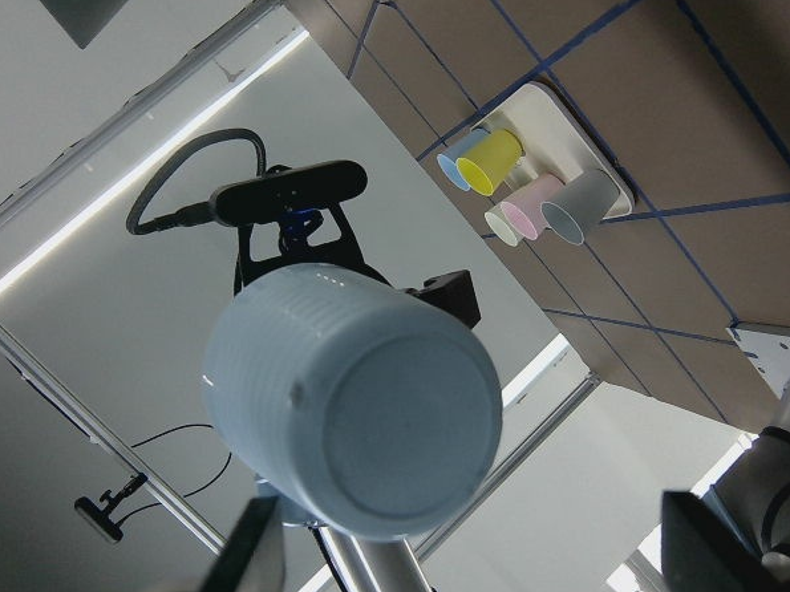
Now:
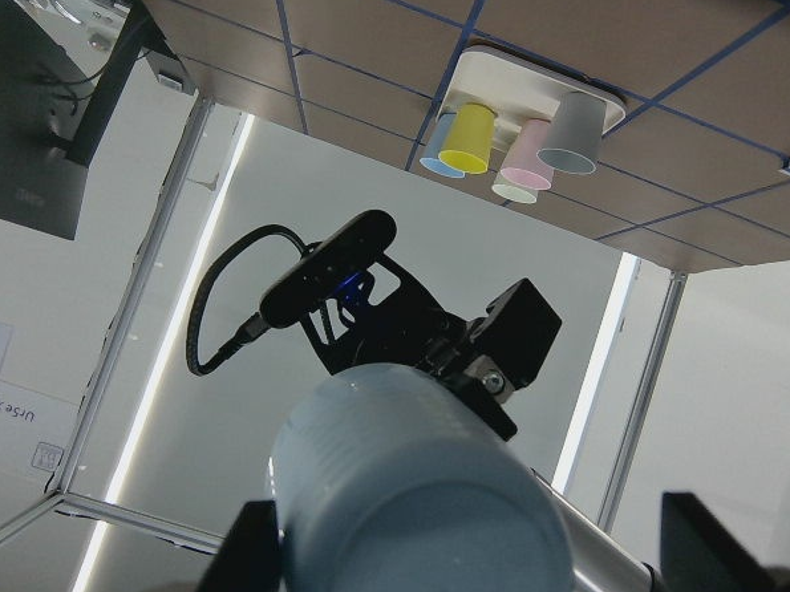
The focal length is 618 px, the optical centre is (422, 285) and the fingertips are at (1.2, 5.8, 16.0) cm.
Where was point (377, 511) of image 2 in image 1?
[374, 349]
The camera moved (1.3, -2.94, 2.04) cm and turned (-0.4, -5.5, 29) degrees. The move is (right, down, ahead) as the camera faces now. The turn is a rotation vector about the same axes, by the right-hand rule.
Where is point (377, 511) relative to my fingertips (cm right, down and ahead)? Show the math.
In image 1: (374, 349)
Lens distortion: small
Corrected for the turn = (374, 349) rotated by (0.4, 5.5, -29) degrees = (467, 345)
Shift in y = 345 − 511 = -166 px
Pixels from centre = 345 − 285 = 60 px
Depth = (focal length × move down − pixels from centre × move ahead) ÷ shift = (618 × (-2.94) − 60 × 2.04) ÷ (-166) = (-1816.92 − 122.4) ÷ (-166) = -1939.32 ÷ (-166) = 11.7 cm
Right of the camera = (x − centre x) × depth ÷ focal length = (377 − 422) × 11.7 ÷ 618 = -0.9 cm
Down from the camera = (y − centre y) × depth ÷ focal length = (511 − 285) × 11.7 ÷ 618 = 4.3 cm
From the fingertips = (right, down, depth) − fingertips = (-0.9, 4.3, 11.7) − (1.2, 5.8, 16.0) = (-2.1, -1.5, -4.3) cm
Is that point where the fingertips would close? no
